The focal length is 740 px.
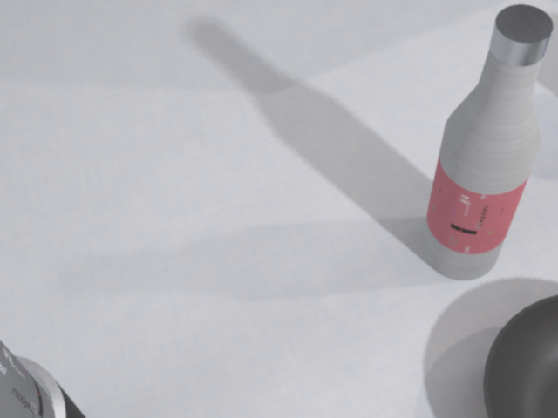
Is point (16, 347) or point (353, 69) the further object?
point (353, 69)

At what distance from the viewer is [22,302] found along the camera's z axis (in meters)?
0.58

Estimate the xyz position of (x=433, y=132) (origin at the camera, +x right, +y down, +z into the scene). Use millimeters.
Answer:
(136, -67, 653)

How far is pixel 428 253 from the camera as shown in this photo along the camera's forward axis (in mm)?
571

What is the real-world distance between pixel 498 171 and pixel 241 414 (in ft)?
0.79

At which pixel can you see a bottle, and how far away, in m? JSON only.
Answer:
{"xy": [487, 151], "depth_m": 0.449}

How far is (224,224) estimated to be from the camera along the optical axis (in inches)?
24.05

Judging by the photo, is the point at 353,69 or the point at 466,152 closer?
the point at 466,152

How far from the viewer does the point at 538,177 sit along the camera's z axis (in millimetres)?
621

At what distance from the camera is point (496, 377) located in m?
0.50

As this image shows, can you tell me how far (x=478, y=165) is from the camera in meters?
0.46

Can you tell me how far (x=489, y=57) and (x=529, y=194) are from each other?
228 mm

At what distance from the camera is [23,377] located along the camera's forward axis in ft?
0.99

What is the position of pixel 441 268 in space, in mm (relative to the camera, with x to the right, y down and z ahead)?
(124, 46, 567)

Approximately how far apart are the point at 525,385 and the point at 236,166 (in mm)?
291

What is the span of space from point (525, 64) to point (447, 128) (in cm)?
8.1

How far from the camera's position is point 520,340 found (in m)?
0.52

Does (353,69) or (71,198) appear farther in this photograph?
(353,69)
